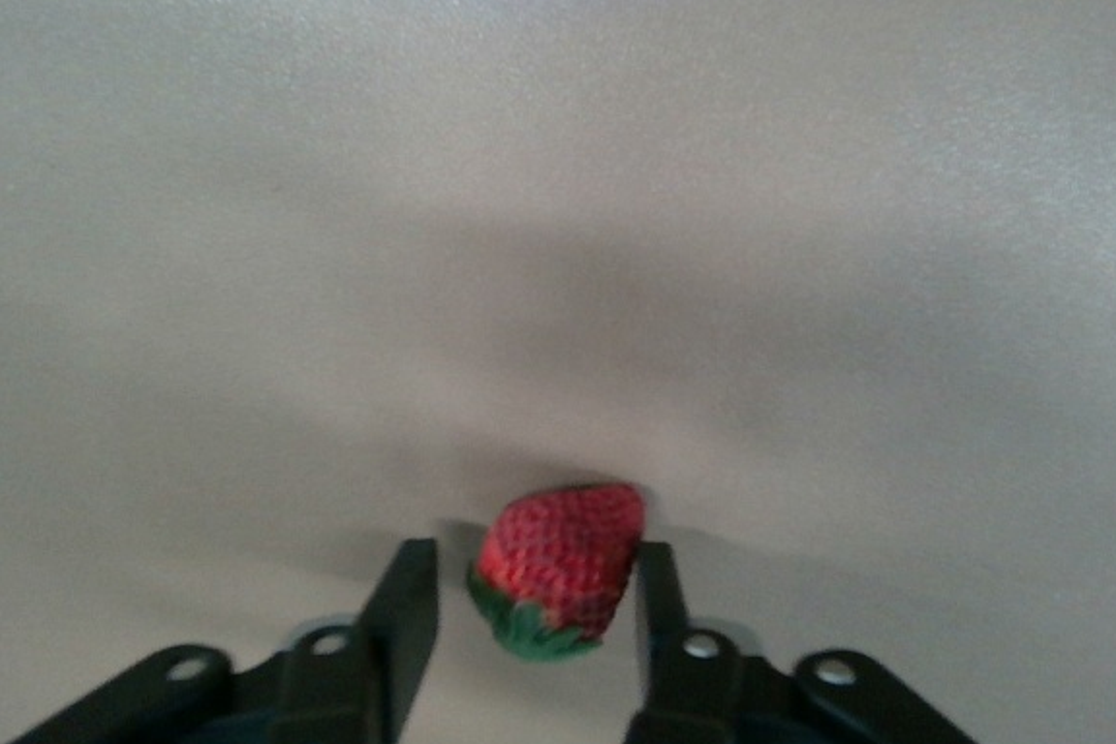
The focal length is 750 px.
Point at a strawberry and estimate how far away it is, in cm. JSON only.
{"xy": [549, 578], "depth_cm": 13.7}
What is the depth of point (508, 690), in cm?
17.7
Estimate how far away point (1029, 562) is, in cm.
16.7
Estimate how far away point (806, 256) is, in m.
0.150
